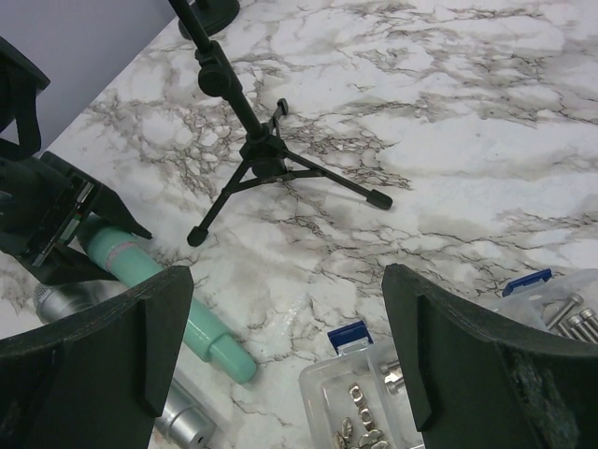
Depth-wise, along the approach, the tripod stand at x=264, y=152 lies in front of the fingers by 17.7 cm.
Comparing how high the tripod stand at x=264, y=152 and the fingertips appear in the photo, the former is higher.
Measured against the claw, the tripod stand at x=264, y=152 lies left.
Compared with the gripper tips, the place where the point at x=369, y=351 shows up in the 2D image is lower.
